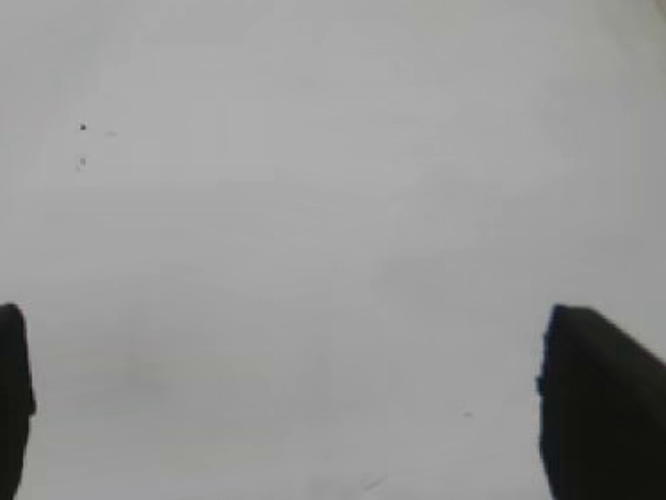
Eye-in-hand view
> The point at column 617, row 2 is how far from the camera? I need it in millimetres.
457 millimetres from the camera.
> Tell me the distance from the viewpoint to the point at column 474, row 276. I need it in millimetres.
Somewhere near 381 millimetres.
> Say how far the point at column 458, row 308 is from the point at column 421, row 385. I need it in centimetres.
Just about 3.6 centimetres.
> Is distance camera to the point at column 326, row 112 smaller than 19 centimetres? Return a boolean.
false
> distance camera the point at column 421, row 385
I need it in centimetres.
The camera is 35.8 centimetres from the point at column 421, row 385.
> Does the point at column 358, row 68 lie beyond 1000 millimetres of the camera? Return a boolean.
false
